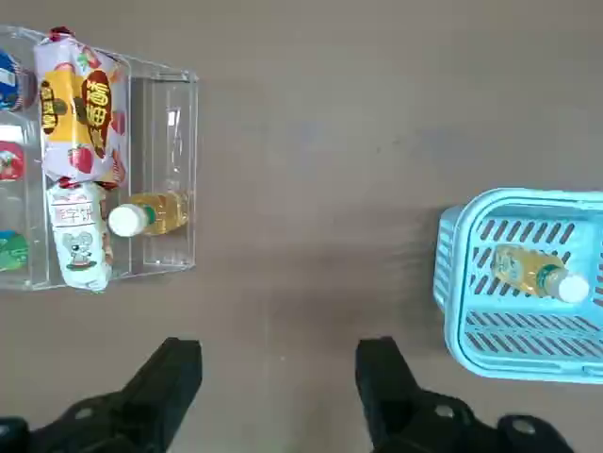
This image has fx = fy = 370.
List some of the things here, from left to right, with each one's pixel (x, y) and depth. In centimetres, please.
1. red can: [11, 156], 43.7 cm
2. green can: [13, 245], 45.2 cm
3. white snack package: [77, 212], 44.9 cm
4. white snack package: [84, 101], 44.0 cm
5. yellow juice bottle: [160, 213], 51.4 cm
6. clear plastic tray: [163, 100], 58.9 cm
7. blue plastic basket: [493, 329], 53.8 cm
8. yellow juice bottle: [532, 272], 50.3 cm

